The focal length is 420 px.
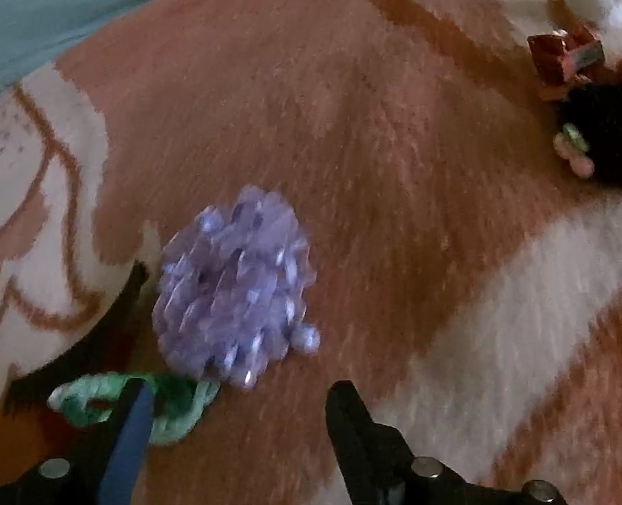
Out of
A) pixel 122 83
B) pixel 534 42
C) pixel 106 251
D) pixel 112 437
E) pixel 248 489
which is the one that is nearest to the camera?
pixel 112 437

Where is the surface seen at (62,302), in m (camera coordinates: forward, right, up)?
(0.252, -0.171, -0.033)

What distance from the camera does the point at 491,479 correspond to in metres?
0.109

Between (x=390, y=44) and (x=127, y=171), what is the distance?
197mm

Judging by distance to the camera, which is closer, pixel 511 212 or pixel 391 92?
pixel 511 212

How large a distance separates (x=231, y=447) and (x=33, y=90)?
0.348 m

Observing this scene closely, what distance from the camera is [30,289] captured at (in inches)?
10.31

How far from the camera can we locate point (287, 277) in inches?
6.07

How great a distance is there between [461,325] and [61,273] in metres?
0.263

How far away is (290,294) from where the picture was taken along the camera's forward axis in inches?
6.08

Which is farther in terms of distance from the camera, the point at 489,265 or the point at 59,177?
the point at 59,177

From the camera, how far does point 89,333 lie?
225 mm

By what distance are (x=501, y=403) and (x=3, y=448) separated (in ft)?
0.936

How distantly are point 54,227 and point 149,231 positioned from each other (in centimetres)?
10.9

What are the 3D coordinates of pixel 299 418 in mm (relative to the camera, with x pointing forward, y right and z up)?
(147, -3, -61)

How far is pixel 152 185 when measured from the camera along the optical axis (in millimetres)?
257

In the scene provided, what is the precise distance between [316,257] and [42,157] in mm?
289

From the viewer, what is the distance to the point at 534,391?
0.118 metres

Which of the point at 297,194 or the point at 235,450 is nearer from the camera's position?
the point at 235,450

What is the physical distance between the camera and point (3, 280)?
0.898 feet

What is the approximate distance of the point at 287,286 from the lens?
0.154 metres

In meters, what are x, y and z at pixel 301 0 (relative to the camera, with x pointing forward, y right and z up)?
(0.274, 0.001, 0.190)

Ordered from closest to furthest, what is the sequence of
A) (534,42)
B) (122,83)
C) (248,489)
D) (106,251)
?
(248,489) → (534,42) → (106,251) → (122,83)
